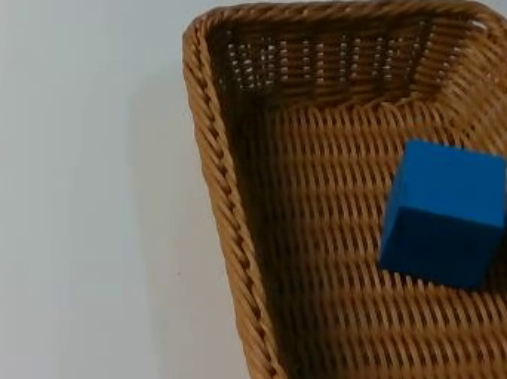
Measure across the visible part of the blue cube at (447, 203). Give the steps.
Actual span ≈ 6.8 cm
Opposite edges: (432, 280), (458, 149)
Span in the image = √((458 - 432)² + (280 - 149)²) = 134 px
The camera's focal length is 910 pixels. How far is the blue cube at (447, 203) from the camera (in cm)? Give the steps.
Depth = focal length × actual span / span in the image = 910 × 6.8 / 134 = 46.2 cm
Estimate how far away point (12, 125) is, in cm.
56.1
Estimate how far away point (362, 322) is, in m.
0.46
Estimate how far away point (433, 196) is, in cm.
44.6
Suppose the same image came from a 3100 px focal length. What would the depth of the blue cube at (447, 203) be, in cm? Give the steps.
Depth = focal length × actual span / span in the image = 3100 × 6.8 / 134 = 157.3 cm
